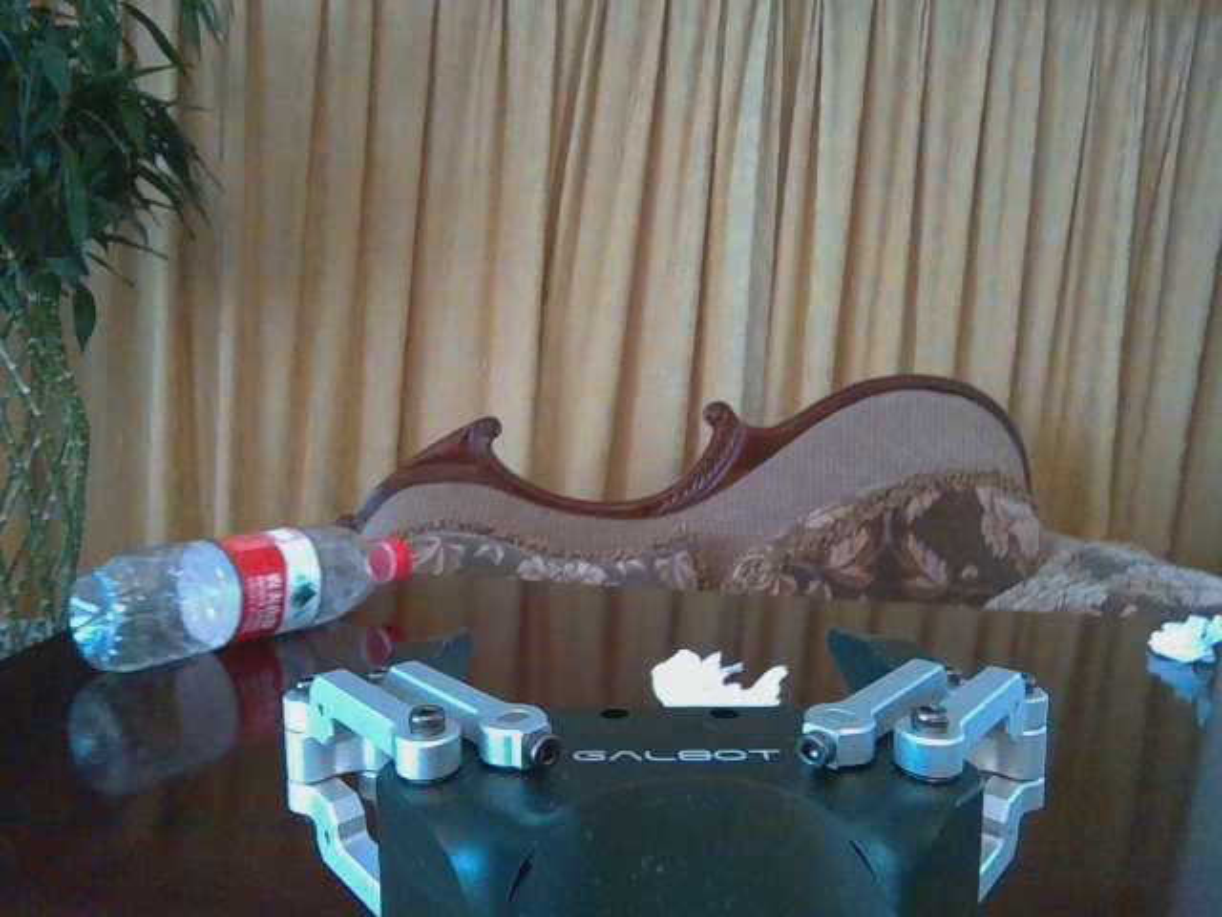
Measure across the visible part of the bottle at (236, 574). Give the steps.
Physical size ≈ 5.8 cm
Opposite edges: (227, 539), (252, 637)
Apparent size = √((252 − 227)² + (637 − 539)²) = 101 px
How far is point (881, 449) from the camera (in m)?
1.79
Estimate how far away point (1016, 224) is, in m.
2.38
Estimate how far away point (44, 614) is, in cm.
170.3
